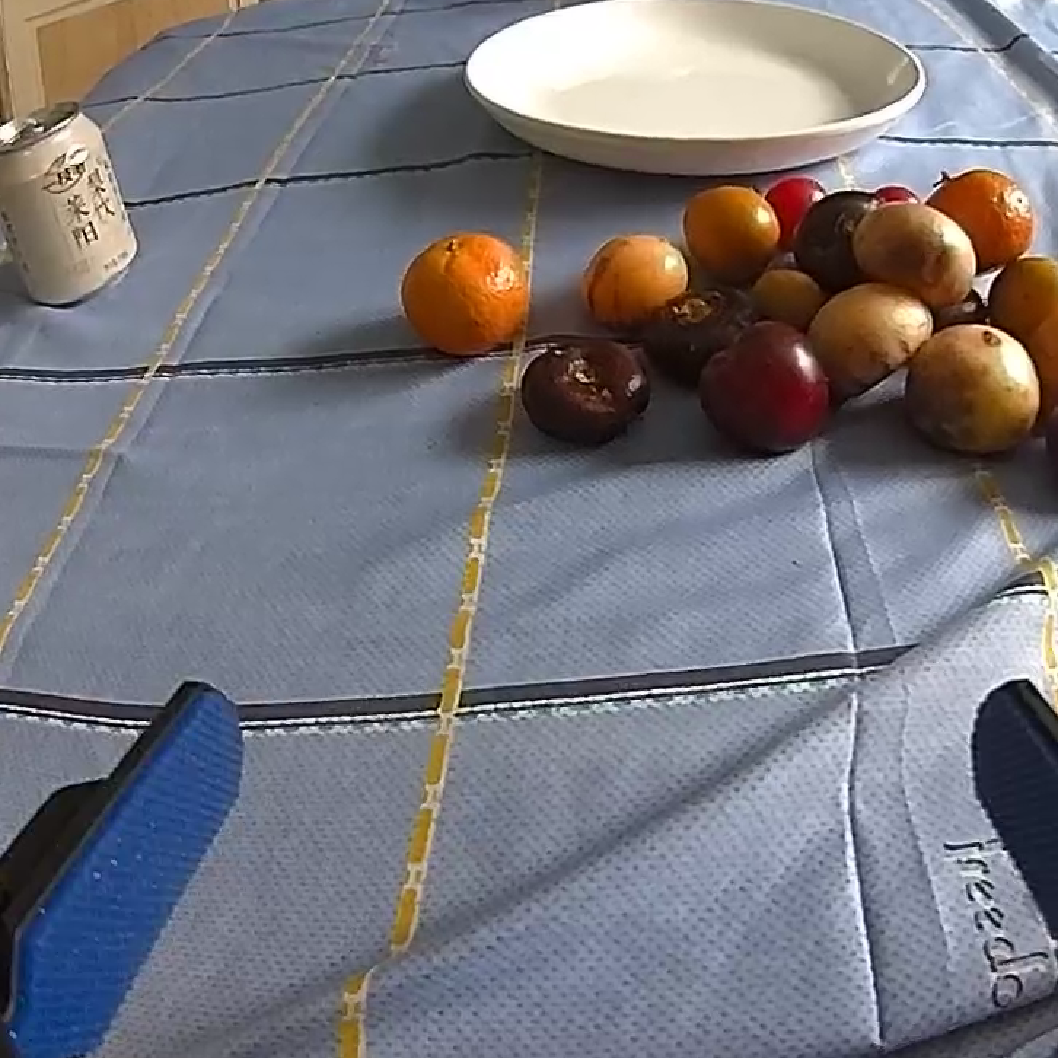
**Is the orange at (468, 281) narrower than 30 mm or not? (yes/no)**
no

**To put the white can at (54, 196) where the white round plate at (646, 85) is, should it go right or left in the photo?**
right

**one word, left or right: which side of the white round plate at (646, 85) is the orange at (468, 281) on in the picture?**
left

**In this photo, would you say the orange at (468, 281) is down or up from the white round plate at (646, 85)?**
down

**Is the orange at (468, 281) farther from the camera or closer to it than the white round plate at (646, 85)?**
closer

